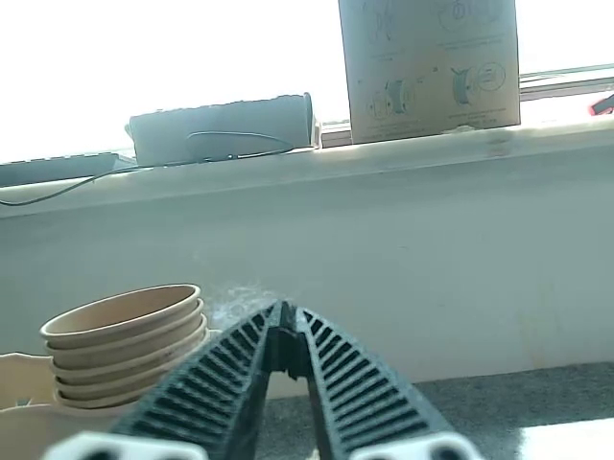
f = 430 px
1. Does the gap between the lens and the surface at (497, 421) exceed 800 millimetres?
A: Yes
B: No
B: No
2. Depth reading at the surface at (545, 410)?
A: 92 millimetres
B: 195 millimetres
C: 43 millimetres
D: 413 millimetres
D: 413 millimetres
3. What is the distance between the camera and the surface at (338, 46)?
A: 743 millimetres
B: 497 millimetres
B: 497 millimetres
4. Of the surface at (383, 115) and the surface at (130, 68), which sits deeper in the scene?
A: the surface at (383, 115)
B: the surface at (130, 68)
B: the surface at (130, 68)
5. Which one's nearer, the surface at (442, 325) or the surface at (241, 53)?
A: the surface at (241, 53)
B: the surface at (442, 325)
B: the surface at (442, 325)
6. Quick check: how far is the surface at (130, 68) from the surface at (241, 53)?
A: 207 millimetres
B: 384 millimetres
A: 207 millimetres
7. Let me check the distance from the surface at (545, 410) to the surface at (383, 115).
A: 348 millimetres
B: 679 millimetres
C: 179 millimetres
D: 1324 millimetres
A: 348 millimetres
